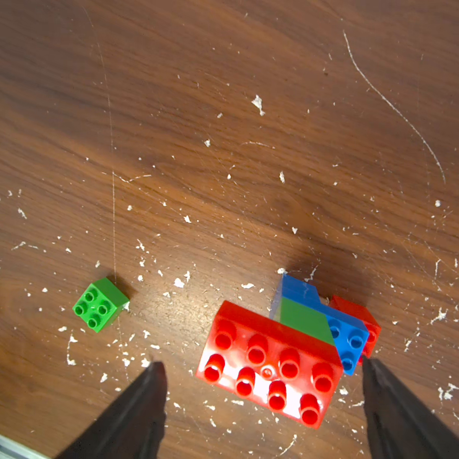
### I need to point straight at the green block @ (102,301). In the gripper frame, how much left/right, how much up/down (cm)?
You'd move 13.9cm left and 6.7cm down.

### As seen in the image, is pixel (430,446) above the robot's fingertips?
No.

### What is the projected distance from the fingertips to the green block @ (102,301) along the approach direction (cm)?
Something like 11.5cm.

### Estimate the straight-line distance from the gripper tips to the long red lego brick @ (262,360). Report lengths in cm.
Around 2.0cm, I'd say.

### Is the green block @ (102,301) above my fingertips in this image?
Yes.

